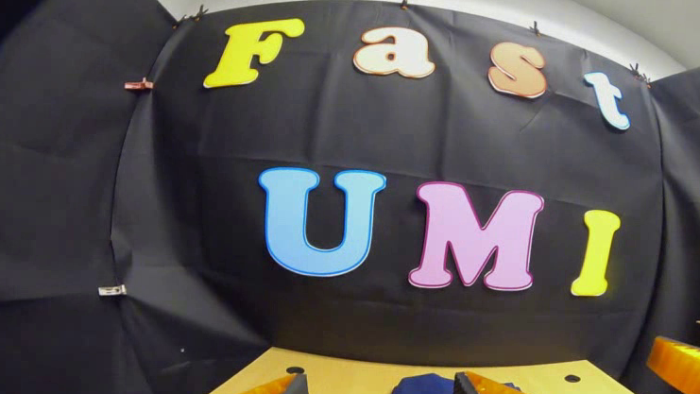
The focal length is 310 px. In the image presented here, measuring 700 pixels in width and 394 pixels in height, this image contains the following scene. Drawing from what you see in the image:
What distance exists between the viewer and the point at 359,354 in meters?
0.821

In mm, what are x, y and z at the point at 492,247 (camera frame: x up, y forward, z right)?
(-144, 731, 380)

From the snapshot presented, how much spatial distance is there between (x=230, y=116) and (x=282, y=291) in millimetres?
617

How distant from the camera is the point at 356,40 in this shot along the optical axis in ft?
2.704

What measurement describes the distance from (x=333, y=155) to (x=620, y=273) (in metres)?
0.998

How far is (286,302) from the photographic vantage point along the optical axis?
84.0cm

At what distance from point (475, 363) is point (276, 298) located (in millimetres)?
669

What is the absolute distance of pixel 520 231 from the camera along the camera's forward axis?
0.719 meters

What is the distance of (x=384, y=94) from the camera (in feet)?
2.629

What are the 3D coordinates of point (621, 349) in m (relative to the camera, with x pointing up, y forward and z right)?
(-0.597, 0.629, 0.995)

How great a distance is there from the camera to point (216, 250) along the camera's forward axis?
860mm

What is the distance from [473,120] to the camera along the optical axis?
768mm

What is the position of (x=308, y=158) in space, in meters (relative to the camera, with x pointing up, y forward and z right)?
(0.121, 0.815, -0.114)

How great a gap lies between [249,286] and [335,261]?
0.983ft

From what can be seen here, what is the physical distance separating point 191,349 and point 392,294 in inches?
27.42

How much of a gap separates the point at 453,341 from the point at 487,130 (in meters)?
0.703

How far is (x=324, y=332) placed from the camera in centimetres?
83.3

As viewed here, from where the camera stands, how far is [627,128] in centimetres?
68.5
